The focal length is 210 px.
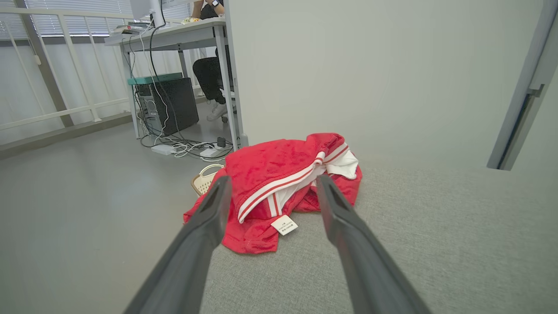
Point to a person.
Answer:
(209, 74)

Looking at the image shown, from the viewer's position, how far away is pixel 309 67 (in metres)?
0.815

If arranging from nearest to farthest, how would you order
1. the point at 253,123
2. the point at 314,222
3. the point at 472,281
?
the point at 472,281 → the point at 314,222 → the point at 253,123

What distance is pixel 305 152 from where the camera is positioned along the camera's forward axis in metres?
0.322

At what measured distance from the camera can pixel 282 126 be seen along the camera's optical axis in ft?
3.259

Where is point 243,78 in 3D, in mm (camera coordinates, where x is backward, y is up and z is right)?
(-995, 420, -164)

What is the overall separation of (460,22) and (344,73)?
34.6 centimetres

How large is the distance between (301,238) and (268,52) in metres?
0.840

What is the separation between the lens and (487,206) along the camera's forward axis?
0.277 meters

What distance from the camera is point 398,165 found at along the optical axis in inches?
15.88

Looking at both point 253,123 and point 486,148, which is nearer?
point 486,148

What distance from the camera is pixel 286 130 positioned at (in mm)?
993

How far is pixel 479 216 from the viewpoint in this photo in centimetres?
26.2

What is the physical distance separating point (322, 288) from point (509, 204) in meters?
0.299

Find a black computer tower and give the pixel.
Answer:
(168, 105)

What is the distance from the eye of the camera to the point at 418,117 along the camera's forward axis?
2.275 ft

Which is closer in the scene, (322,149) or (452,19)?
(322,149)

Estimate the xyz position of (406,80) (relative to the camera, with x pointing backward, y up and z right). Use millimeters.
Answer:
(-669, 281, 414)

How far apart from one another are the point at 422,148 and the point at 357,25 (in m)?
0.471
